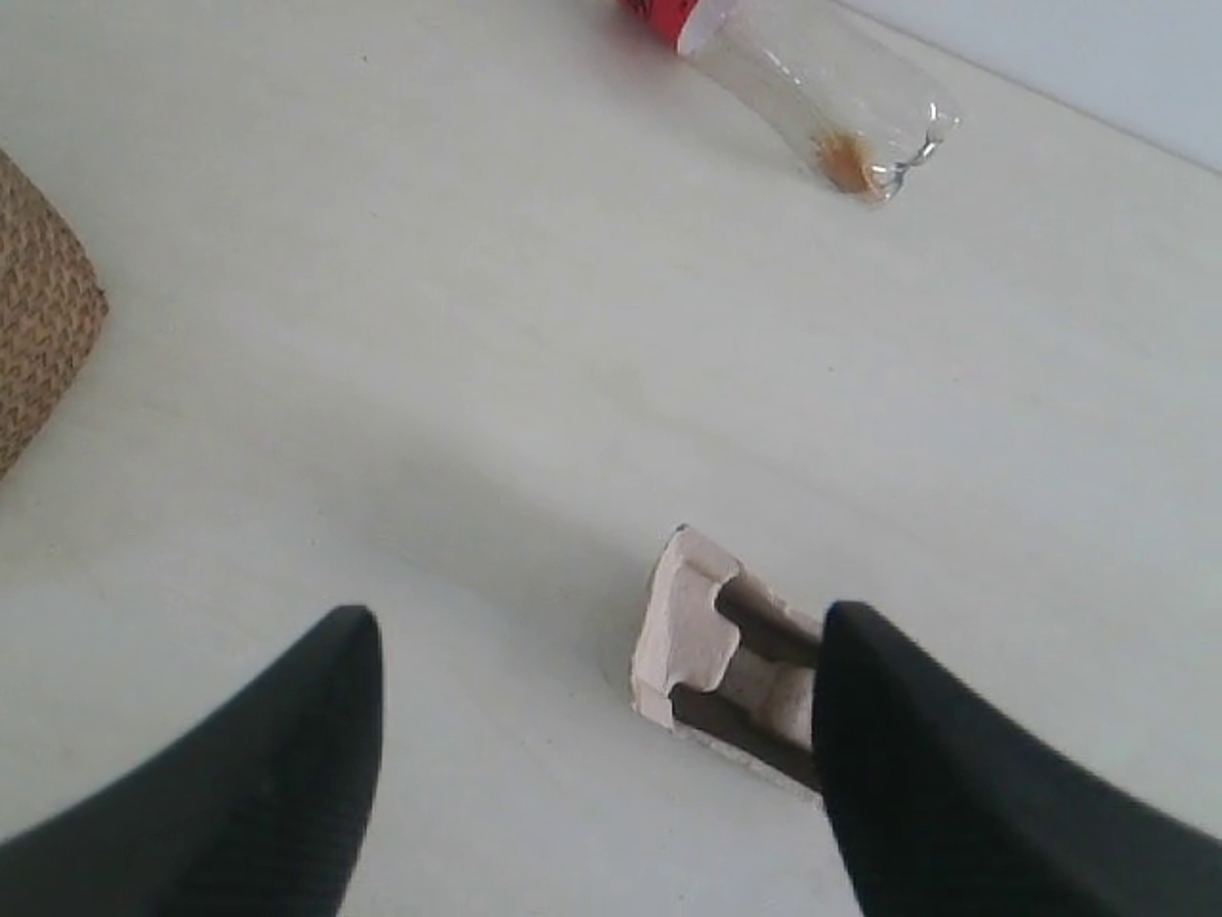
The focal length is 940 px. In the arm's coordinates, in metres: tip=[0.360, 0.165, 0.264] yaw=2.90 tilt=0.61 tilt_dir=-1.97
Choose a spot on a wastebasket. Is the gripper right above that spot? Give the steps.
Wastebasket: at (39, 308)
Spot straight below the gripper: (516, 660)
Offset right in the image ≈ -0.174 m
Offset up in the image ≈ 0.117 m
Image right, in the arm's axes = (cos(yaw), sin(yaw)) = (cos(2.90), sin(2.90)) = (-0.971, 0.239)
Image up, in the arm's axes = (-sin(yaw), cos(yaw)) = (-0.239, -0.971)
Move = offset right · image right + offset up · image up = -0.174 · (-0.971, 0.239) + 0.117 · (-0.239, -0.971) = (0.141, -0.155) m
New position = tip + move = (0.360, 0.165) + (0.141, -0.155) = (0.501, 0.010) m
Length of the move = √(0.141² + (-0.155)²) = 0.210 m
Lined up (within 0.02 m)? 0.210 ≥ 0.02, so no
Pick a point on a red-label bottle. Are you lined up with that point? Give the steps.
Red-label bottle: at (821, 98)
Spot straight below the gripper: (516, 660)
Offset right in the image ≈ 0.137 m
Offset up in the image ≈ 0.269 m
Image right, in the arm's axes = (cos(yaw), sin(yaw)) = (cos(2.90), sin(2.90)) = (-0.971, 0.239)
Image up, in the arm's axes = (-sin(yaw), cos(yaw)) = (-0.239, -0.971)
Move = offset right · image right + offset up · image up = 0.137 · (-0.971, 0.239) + 0.269 · (-0.239, -0.971) = (-0.197, -0.228) m
New position = tip + move = (0.360, 0.165) + (-0.197, -0.228) = (0.163, -0.063) m
Length of the move = √((-0.197)² + (-0.228)²) = 0.301 m
Lined up (within 0.02 m)? 0.301 ≥ 0.02, so no
